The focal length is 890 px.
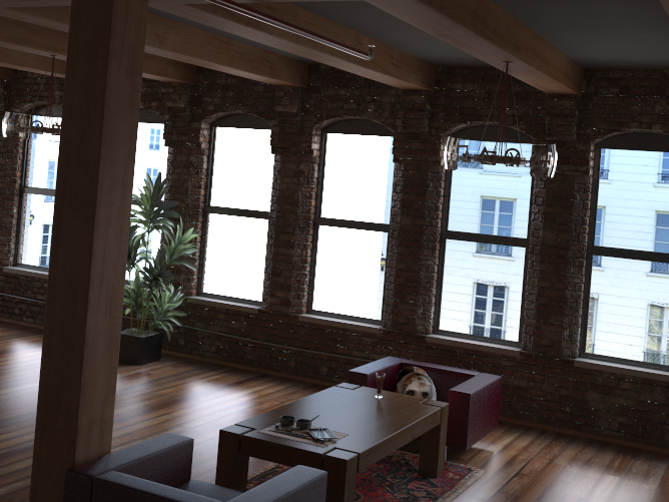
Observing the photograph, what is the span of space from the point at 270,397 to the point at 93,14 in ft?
16.5

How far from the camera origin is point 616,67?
792 centimetres

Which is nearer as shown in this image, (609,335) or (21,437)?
(21,437)

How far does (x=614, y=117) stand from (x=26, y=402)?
230 inches

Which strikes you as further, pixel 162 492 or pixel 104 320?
pixel 104 320

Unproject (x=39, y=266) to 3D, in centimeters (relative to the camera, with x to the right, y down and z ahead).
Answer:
(-380, 19, 1156)

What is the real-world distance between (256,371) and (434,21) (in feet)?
18.8

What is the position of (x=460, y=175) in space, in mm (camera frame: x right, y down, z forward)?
(1275, -762, 8956)

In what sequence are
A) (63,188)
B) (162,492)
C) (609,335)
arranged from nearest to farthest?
(162,492) → (63,188) → (609,335)

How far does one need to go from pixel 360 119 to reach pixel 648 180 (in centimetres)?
301

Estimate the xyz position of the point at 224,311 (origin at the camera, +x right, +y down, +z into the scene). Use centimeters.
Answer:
(-123, 67, 1007)

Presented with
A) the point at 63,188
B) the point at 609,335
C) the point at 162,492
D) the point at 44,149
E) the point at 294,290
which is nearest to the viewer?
the point at 162,492

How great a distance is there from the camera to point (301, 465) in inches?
197

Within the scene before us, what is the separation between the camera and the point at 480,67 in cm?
856

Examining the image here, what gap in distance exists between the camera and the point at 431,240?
896 centimetres

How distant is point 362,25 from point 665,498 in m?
4.25

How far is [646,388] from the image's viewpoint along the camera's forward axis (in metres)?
8.04

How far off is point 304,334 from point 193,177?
7.41 feet

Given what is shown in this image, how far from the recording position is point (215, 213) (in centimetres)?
1028

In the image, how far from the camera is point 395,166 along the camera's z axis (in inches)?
364

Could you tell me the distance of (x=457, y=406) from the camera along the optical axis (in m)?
7.08

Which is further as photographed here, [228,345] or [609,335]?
[228,345]

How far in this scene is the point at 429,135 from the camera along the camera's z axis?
8.82m
